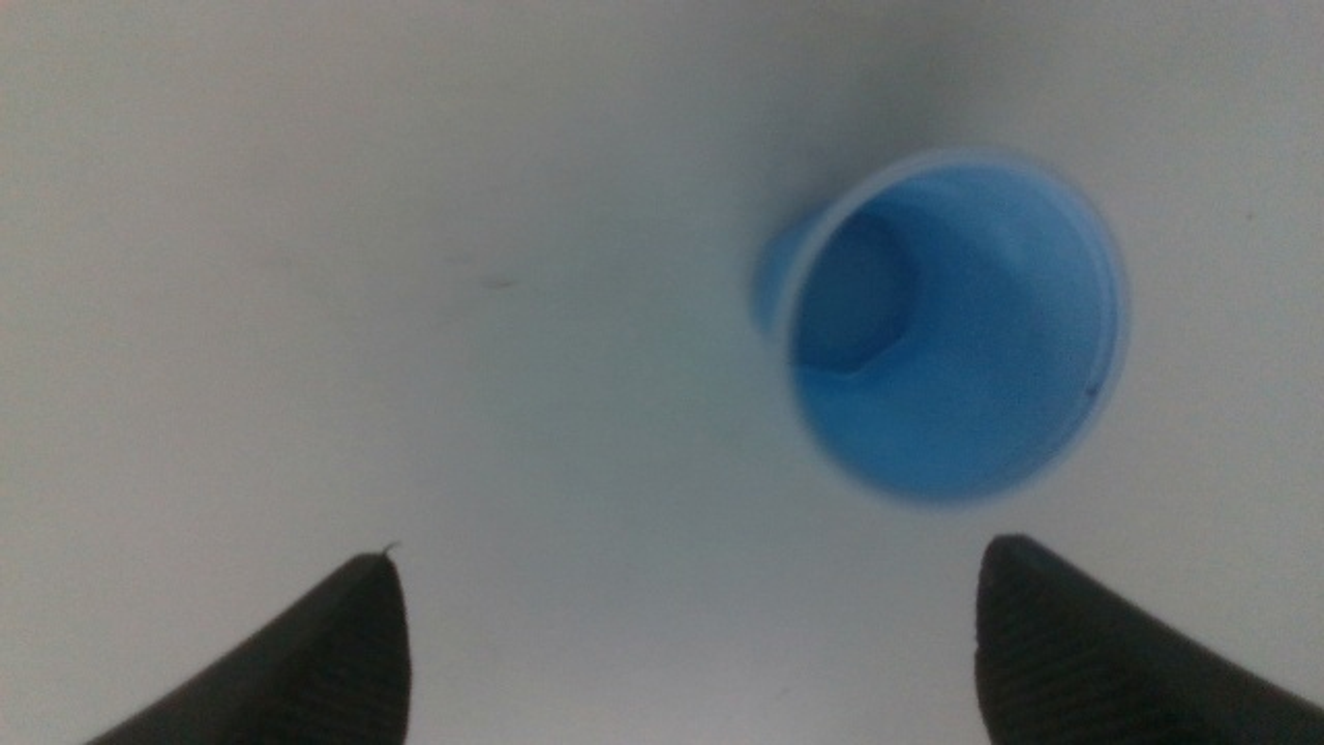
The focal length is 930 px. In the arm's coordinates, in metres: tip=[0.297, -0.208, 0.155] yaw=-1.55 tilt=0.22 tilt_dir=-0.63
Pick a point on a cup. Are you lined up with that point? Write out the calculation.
Cup: pixel (940, 288)
Spot straight below the gripper: (613, 381)
Error right in the picture: about 0.084 m
Error up in the picture: about 0.022 m
Picture right, in the arm's axes = (cos(yaw), sin(yaw)) = (cos(-1.55), sin(-1.55)) = (0.021, -1.000)
Picture up, in the arm's axes = (-sin(yaw), cos(yaw)) = (1.000, 0.021)
Move = error right * picture right + error up * picture up = 0.084 * (0.021, -1.000) + 0.022 * (1.000, 0.021) = (0.024, -0.084) m
New position = tip + move = (0.297, -0.208) + (0.024, -0.084) = (0.321, -0.292) m
Length of the move = sqrt(0.024^2 + (-0.084)^2) = 0.087 m
Lined up (within 0.02 m)? 0.087 >= 0.02, so no
